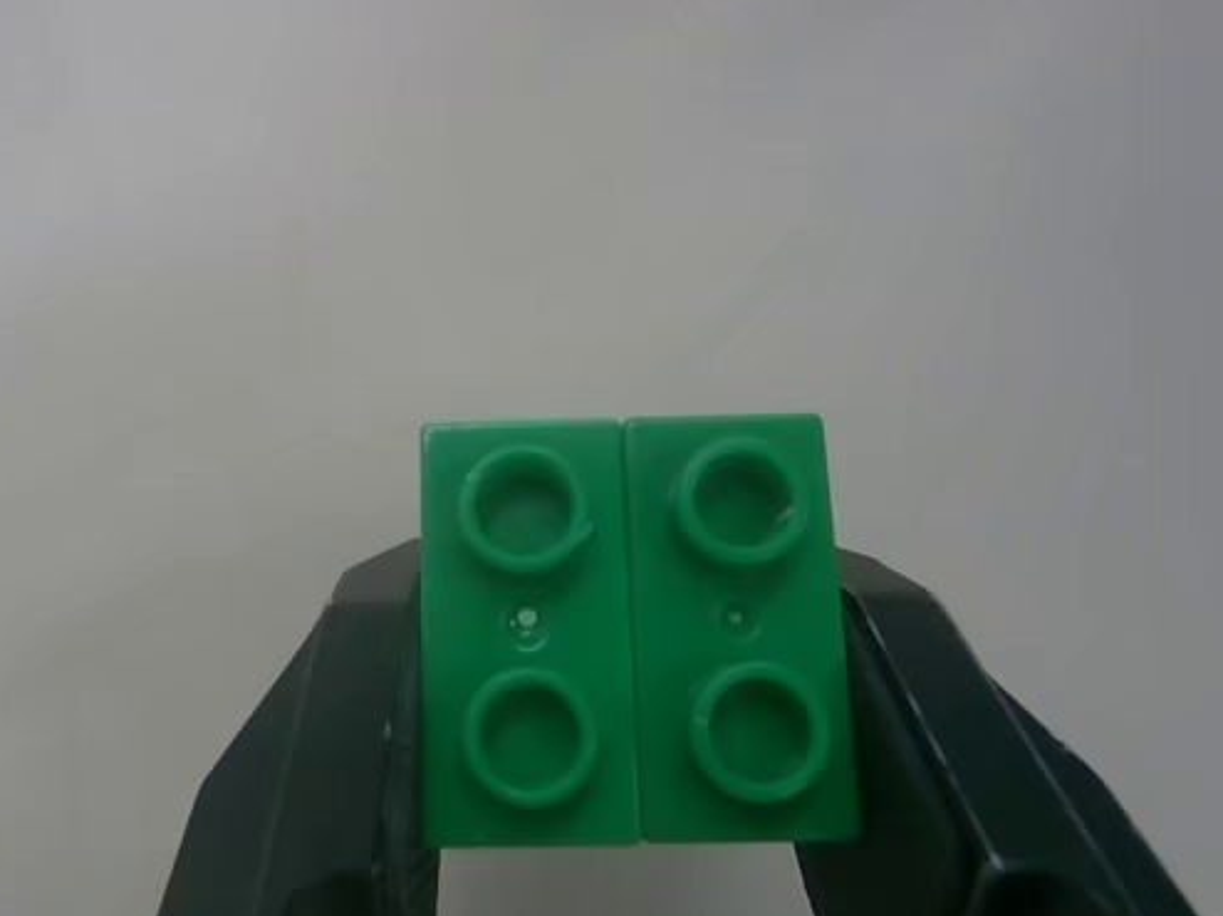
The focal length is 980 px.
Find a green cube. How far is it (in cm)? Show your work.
Pixel: (526, 516)
Opposite edges: (525, 425), (531, 846)
Apparent size = √((531 - 525)² + (846 - 425)²) = 421 px
Actual size ≈ 3.3 cm
Depth = focal length × actual size / apparent size = 980 × 3.3 / 421 = 7.7 cm
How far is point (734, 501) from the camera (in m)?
0.079
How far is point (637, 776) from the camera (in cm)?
7.4
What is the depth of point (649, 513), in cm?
7.8
